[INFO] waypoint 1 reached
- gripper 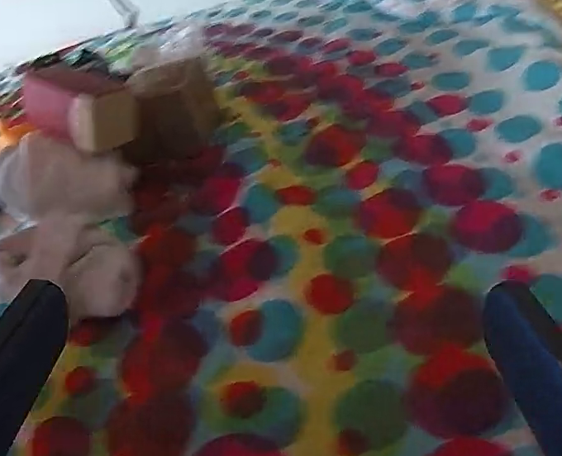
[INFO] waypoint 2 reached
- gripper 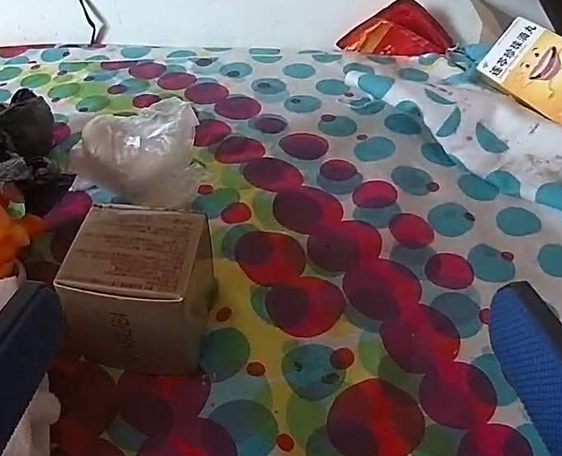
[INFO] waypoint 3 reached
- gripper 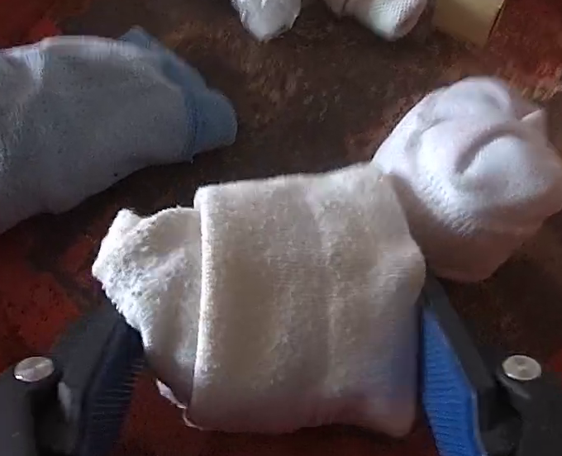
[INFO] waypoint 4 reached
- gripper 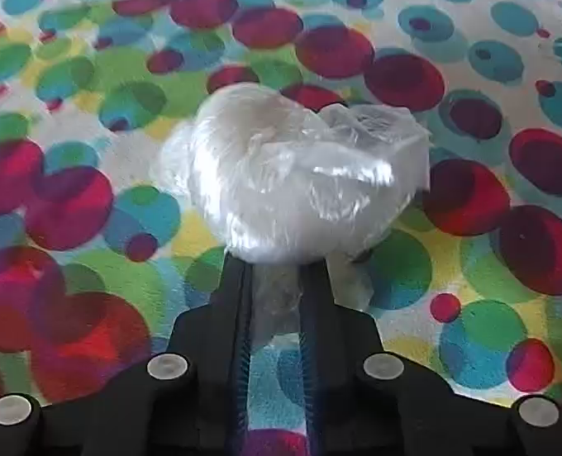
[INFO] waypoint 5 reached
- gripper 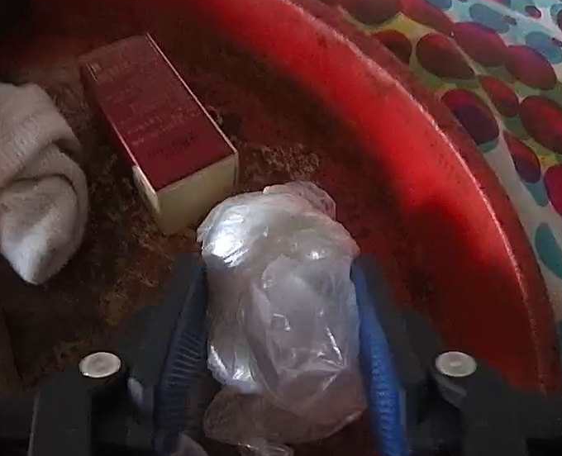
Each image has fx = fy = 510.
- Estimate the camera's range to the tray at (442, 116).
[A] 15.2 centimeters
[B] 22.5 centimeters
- A
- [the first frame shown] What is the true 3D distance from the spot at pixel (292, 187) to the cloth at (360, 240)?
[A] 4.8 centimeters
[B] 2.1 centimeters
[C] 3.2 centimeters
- A
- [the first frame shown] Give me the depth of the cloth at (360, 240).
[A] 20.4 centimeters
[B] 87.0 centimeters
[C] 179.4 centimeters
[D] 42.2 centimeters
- A
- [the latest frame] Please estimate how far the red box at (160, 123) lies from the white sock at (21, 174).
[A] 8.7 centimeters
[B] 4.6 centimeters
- B
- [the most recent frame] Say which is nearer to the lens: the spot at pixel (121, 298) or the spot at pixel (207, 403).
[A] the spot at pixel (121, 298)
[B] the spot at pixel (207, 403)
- B
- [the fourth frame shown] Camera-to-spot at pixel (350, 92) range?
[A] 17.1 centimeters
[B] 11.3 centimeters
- A
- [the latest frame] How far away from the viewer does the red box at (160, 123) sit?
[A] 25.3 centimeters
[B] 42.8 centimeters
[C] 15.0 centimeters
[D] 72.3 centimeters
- C
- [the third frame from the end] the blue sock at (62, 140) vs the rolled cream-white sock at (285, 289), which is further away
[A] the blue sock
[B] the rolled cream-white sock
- A
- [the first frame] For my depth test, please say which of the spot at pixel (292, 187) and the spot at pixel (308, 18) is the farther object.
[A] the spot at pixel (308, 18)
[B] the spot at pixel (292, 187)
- A
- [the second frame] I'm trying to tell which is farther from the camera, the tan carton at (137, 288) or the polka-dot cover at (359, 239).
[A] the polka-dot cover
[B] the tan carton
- A
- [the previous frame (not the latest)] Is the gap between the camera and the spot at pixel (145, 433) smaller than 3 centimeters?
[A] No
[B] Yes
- A
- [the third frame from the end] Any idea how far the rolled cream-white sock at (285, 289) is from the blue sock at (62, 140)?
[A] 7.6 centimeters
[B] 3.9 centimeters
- A
